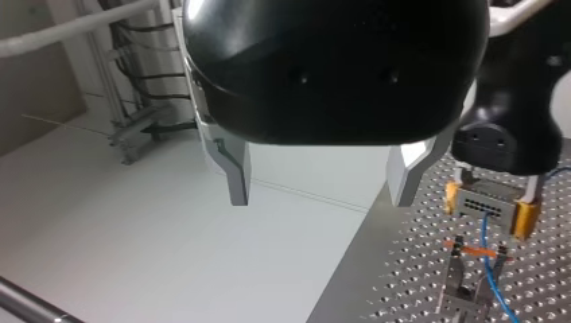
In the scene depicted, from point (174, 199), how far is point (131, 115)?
0.540 meters

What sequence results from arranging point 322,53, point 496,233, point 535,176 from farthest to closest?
point 496,233 > point 535,176 > point 322,53

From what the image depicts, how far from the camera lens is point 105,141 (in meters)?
2.279

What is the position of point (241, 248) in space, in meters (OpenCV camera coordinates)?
(-0.177, 0.292, 1.537)

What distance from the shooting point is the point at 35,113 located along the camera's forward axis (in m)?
2.363

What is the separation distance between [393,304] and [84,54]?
244.9 centimetres

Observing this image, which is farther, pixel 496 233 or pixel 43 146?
pixel 43 146

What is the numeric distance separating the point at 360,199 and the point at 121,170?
1180 mm

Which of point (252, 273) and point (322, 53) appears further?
point (252, 273)

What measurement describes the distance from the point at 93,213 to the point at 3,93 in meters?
1.011

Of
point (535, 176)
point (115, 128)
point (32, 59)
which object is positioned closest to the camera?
point (535, 176)

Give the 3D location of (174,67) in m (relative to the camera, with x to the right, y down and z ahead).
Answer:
(-0.557, -0.500, 2.000)

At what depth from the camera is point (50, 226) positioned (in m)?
1.701

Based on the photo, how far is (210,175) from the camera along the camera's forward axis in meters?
1.943

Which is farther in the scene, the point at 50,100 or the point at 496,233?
the point at 50,100

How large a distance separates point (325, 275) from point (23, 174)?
1631 mm

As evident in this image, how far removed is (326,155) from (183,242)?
0.647 meters

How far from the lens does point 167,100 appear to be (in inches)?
83.90

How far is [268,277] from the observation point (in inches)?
55.66

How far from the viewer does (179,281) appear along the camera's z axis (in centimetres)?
141.2

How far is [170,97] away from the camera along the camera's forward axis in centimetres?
209.2

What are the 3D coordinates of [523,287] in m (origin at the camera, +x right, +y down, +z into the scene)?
(0.248, 0.124, 0.435)

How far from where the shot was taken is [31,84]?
90.79 inches
